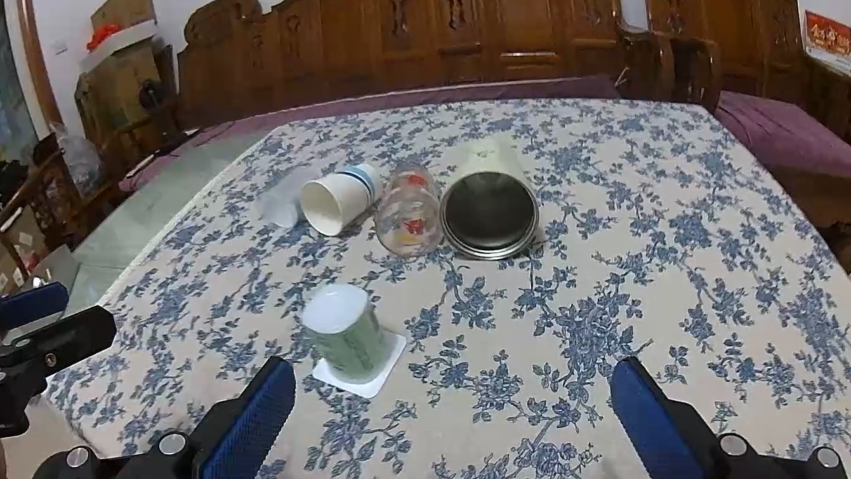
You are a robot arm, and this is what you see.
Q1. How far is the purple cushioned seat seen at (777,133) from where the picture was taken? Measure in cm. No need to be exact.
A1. approx. 73 cm

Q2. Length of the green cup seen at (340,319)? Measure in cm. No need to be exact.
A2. approx. 8 cm

